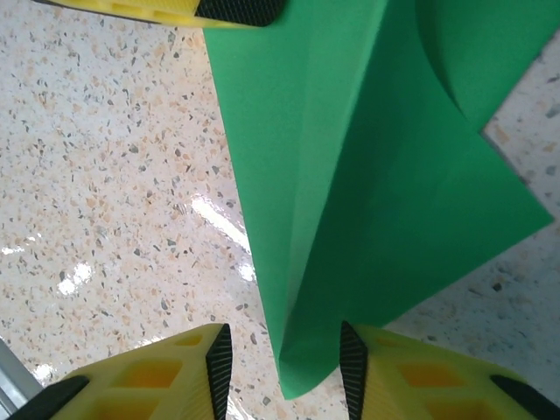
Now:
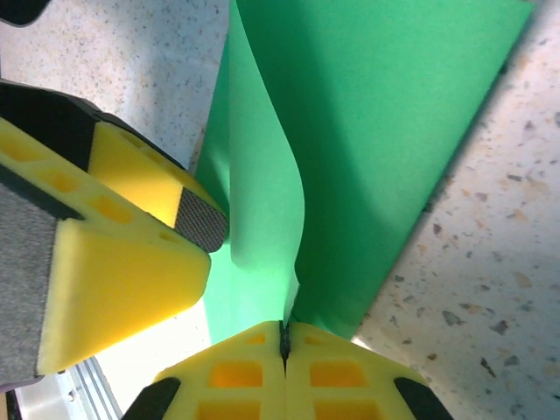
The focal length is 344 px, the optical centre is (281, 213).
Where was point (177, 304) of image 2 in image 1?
moved
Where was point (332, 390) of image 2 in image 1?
on the gripper
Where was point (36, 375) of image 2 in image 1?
moved
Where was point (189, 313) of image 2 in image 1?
[165, 136]
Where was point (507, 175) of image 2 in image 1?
out of view
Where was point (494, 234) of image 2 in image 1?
out of view
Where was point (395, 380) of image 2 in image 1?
on the gripper
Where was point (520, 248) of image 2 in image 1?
out of view
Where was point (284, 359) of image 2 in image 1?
on the gripper
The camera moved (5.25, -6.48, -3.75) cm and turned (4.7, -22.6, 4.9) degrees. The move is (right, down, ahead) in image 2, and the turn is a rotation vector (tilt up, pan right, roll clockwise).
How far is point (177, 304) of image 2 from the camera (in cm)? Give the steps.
Same point in image 1: it moved, so can't triangulate
Depth ≈ 8.8 cm
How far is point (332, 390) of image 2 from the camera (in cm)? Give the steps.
Same point in image 1: it moves with the camera, so can't triangulate
Depth ≈ 5.9 cm
